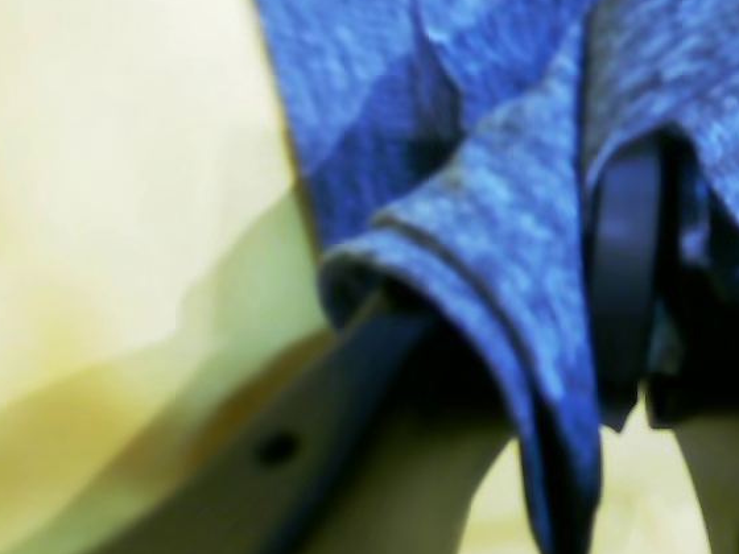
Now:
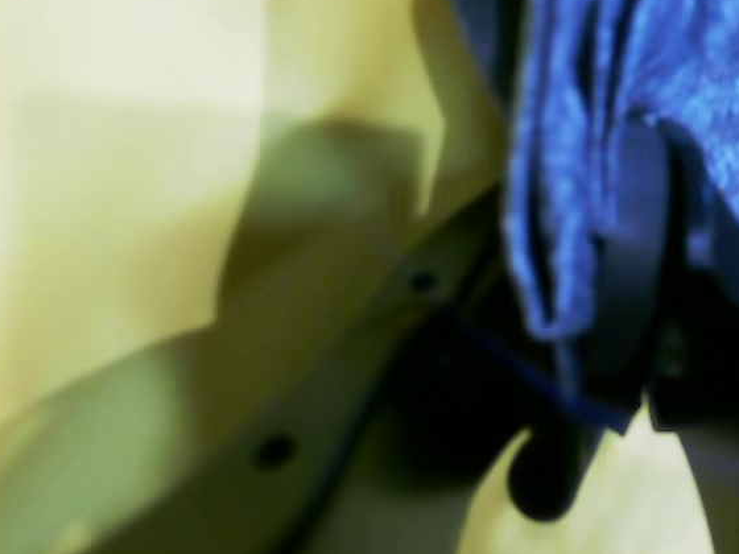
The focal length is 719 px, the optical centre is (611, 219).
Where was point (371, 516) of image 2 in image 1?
on the gripper
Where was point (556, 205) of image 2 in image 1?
moved
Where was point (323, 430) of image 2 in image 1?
on the gripper
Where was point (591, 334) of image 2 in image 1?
moved
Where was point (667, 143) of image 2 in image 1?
on the gripper
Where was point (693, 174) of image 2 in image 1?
on the gripper
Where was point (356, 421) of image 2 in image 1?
on the gripper
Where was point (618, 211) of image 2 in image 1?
moved
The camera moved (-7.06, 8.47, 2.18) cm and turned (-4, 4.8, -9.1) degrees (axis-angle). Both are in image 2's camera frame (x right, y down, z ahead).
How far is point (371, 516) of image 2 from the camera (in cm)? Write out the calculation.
Match in image 1: it moves with the camera, so can't triangulate
Depth ≈ 6.7 cm
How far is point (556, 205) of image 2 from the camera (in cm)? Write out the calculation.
Match in image 1: it moved, so can't triangulate
Depth ≈ 9.2 cm
